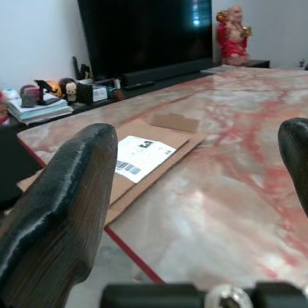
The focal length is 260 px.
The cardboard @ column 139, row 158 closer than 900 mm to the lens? Yes.
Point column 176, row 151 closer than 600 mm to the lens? Yes.
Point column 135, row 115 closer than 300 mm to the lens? No.
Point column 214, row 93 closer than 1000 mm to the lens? Yes.
